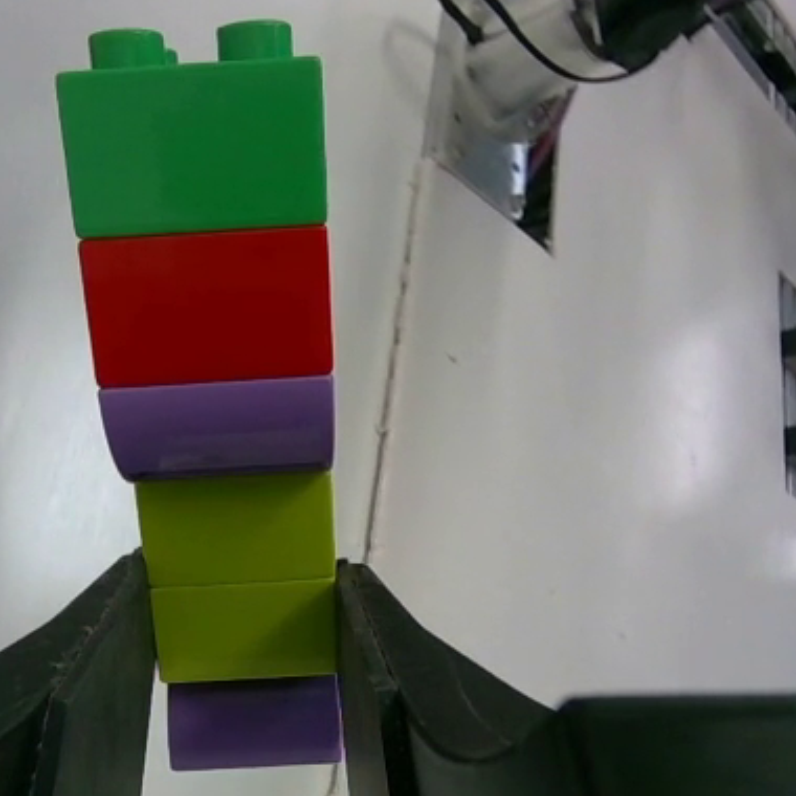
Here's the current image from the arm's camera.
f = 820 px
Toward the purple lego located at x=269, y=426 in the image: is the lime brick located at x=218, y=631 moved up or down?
Up.
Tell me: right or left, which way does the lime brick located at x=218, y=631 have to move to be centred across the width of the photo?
Right.
